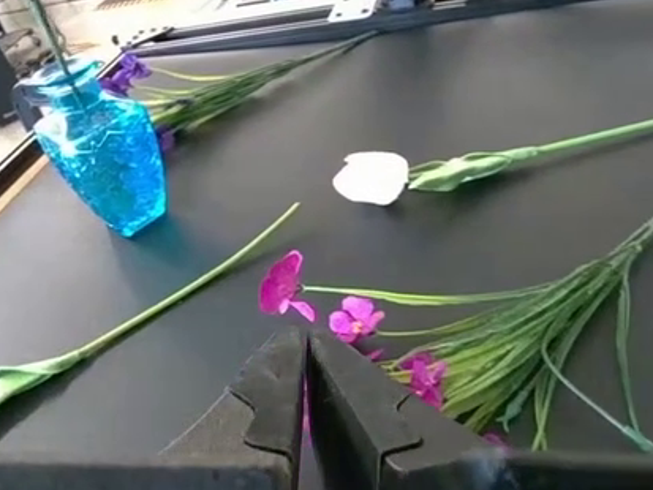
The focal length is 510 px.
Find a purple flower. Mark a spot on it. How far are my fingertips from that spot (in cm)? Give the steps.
Where the fingertips would meet: at (308, 355), depth ≈ 11.0 cm
Purple flower: at (354, 321), depth ≈ 26.4 cm
Forward = object depth − fingertip depth = 26.4 − 11.0 = 15.4 cm
Right of the fingertips ≈ 3.8 cm
Down from the fingertips ≈ 0.9 cm
Distance = √(forward² + right² + down²) = √(15.4² + 3.8² + 0.9²) = 15.9 cm
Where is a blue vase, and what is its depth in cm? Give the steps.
Pixel: (94, 128)
Edge pixels: (49, 65), (157, 217)
Apparent span = √((157 − 49)² + (217 − 65)²) = 186 px
True span ≈ 13.4 cm
Distance from the camera = focal length × true span ÷ apparent span = 510 × 13.4 ÷ 186 = 36.7 cm
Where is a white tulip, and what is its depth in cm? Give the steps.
Pixel: (372, 179)
Edge pixels: (334, 178), (407, 178)
Apparent span = 407 − 334 = 73 px
True span ≈ 5.1 cm
Distance from the camera = focal length × true span ÷ apparent span = 510 × 5.1 ÷ 73 = 35.6 cm
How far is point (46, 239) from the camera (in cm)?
44.8
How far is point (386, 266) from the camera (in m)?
0.327
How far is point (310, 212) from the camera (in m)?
0.387
